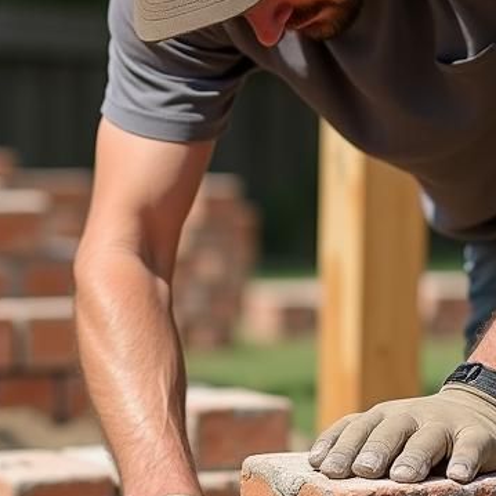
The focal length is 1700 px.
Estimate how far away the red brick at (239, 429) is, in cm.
414.1
